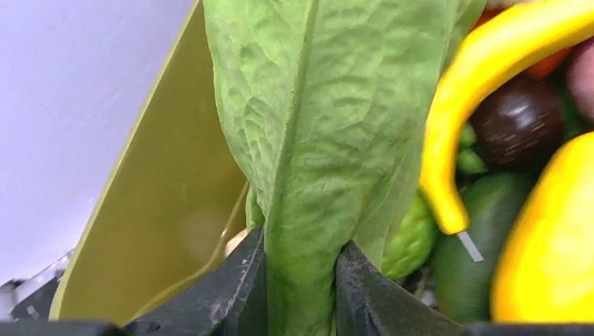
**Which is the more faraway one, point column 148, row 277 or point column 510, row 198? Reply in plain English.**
Point column 148, row 277, I'd say.

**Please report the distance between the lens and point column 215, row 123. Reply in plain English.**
It's about 29.8 cm away.

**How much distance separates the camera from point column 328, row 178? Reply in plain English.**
I'd estimate 11.0 cm.

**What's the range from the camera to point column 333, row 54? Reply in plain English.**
Maybe 10.2 cm.

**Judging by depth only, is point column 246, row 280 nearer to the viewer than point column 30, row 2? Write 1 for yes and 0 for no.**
1

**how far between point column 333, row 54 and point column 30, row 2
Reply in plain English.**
About 25.3 cm apart.

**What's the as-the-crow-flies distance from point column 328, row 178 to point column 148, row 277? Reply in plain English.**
Approximately 21.5 cm.

